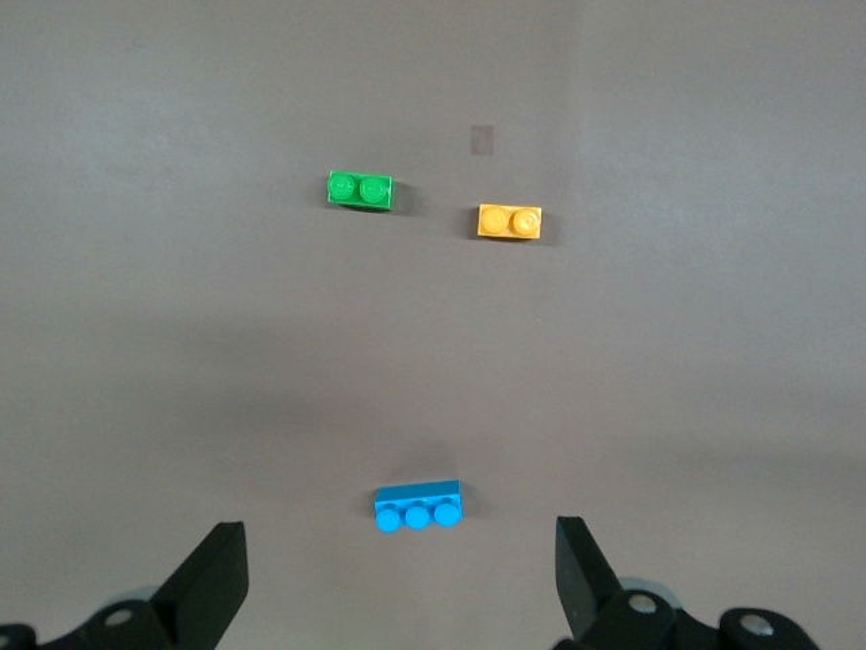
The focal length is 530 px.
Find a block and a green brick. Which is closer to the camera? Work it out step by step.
Block: pixel (420, 504), depth ~ 57.1 cm
Green brick: pixel (349, 188), depth ~ 51.6 cm
Compare the depths: 51.6 < 57.1
Answer: green brick
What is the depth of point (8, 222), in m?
0.575
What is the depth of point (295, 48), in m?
0.540
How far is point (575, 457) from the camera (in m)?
0.600
